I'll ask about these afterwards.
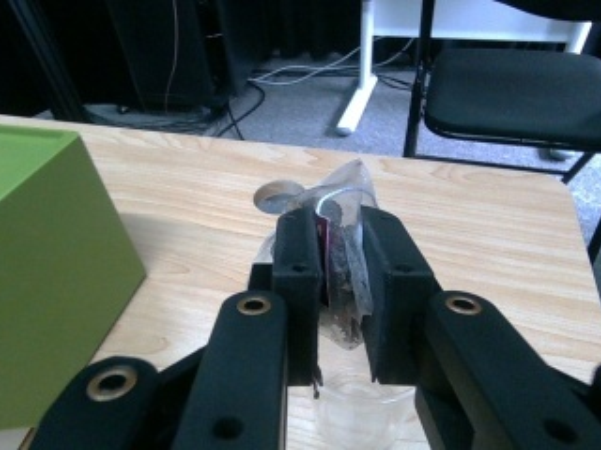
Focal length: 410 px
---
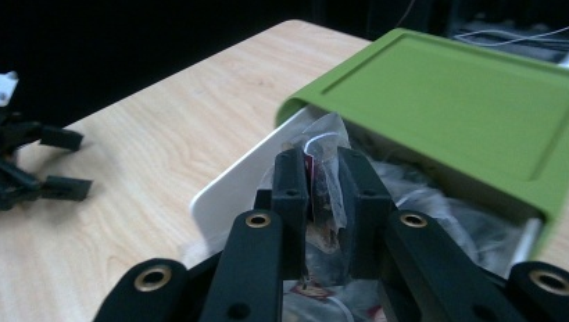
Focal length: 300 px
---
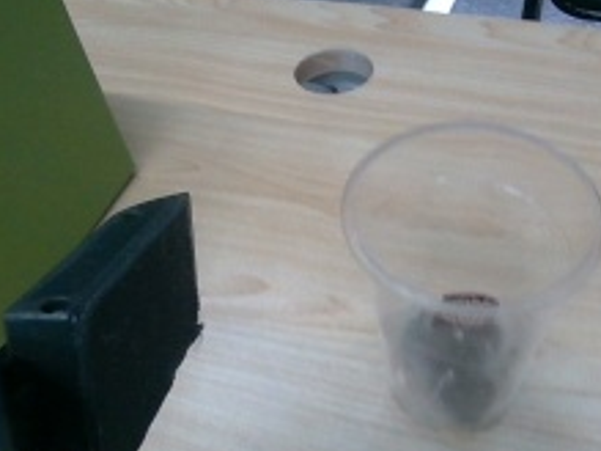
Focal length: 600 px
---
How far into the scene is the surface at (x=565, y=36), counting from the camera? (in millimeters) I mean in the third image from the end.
approx. 1407 millimetres
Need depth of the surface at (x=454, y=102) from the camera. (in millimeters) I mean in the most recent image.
approx. 335 millimetres
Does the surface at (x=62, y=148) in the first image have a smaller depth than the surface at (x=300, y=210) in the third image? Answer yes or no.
yes
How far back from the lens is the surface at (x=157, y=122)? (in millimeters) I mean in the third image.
approx. 358 millimetres
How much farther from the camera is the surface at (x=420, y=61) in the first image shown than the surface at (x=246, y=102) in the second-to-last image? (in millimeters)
398 millimetres
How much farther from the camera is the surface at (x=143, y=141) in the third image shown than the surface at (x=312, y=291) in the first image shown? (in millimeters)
268 millimetres
